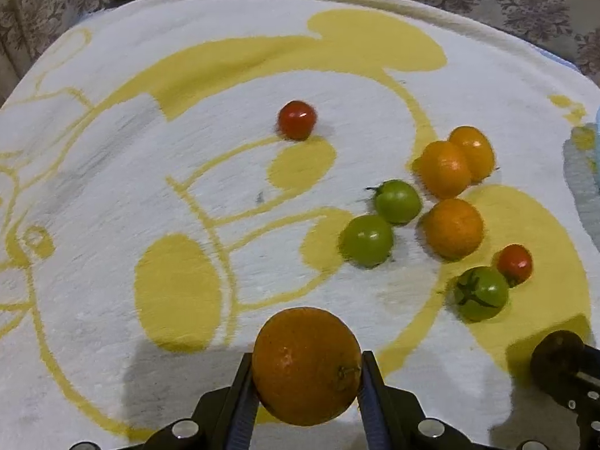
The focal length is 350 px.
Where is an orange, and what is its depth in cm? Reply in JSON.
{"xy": [306, 360], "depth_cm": 9.8}
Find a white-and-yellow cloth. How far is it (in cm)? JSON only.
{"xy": [132, 216], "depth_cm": 21.0}
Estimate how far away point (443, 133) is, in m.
0.26
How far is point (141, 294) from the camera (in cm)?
19.2
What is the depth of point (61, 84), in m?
0.25
